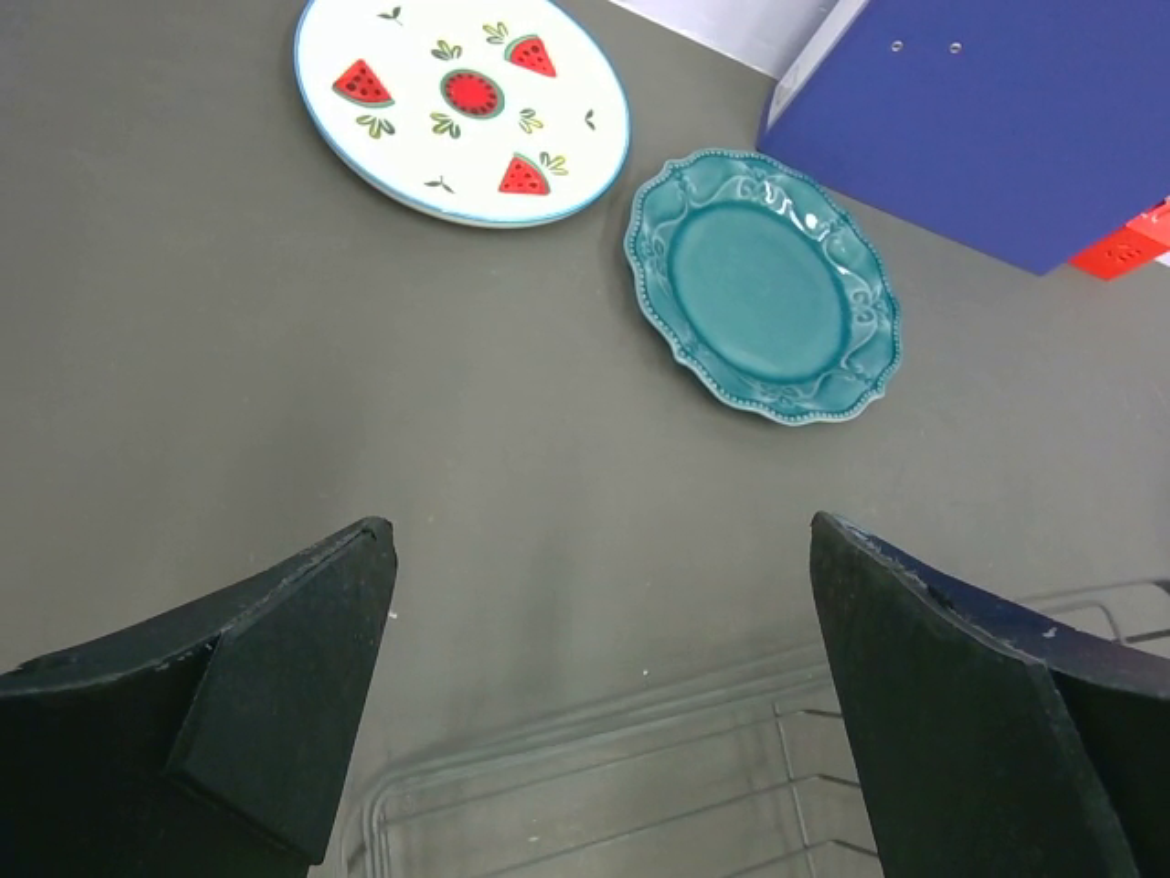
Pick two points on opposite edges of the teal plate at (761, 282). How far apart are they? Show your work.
Real size: about 20.3 cm
Edges: (669, 162), (857, 414)
Size in pixels = sqrt((857 - 669)^2 + (414 - 162)^2) = 314 px
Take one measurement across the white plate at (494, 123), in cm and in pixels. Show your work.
Real size: about 20.2 cm
Edges: (311, 113), (627, 113)
Size in pixels = 627 - 311 = 316 px
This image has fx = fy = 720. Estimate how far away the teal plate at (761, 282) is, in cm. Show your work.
Depth = focal length * real size / size in pixels = 720 * 20.3 / 314 = 46.5 cm
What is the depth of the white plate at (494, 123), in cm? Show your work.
Depth = focal length * real size / size in pixels = 720 * 20.2 / 316 = 46.0 cm
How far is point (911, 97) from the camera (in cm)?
46.9
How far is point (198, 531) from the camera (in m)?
0.317
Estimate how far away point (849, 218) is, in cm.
50.9
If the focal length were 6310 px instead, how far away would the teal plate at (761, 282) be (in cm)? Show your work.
Depth = focal length * real size / size in pixels = 6310 * 20.3 / 314 = 407.9 cm
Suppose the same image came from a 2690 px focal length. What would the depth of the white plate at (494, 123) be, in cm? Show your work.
Depth = focal length * real size / size in pixels = 2690 * 20.2 / 316 = 172.0 cm
